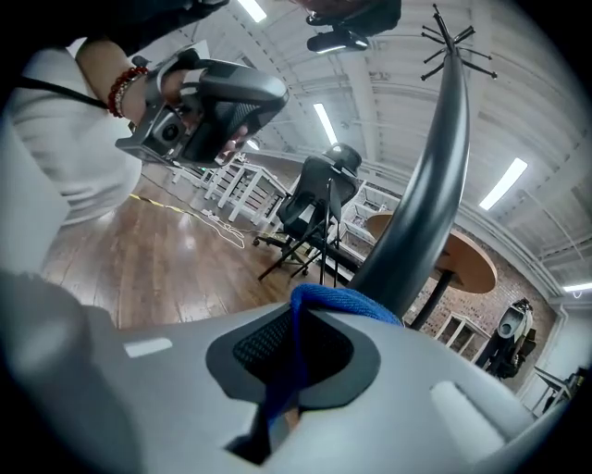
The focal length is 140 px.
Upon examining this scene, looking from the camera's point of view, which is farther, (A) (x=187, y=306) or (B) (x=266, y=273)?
(B) (x=266, y=273)

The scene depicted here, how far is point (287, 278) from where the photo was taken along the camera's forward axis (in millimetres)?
1106

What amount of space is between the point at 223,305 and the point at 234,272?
0.24 meters

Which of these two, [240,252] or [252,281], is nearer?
[252,281]

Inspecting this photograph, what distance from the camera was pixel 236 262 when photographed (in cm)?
75.6

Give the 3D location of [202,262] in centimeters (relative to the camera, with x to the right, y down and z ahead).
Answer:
(-42.9, 12.4, 53.8)

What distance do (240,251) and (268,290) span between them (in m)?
0.35

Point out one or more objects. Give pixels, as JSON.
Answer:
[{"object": "dark pole", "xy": [430, 185]}]

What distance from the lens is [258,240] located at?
1.35 metres

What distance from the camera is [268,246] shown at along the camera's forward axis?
1495mm

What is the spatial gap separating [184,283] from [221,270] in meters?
0.22

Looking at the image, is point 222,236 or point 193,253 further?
point 222,236

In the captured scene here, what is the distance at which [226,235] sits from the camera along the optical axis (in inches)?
37.33

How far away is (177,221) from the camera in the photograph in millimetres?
611

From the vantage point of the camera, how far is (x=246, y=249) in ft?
3.32

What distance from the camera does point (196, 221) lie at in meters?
0.78

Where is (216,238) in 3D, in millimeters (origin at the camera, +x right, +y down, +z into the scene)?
(-525, 25, 814)

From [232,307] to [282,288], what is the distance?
460 mm
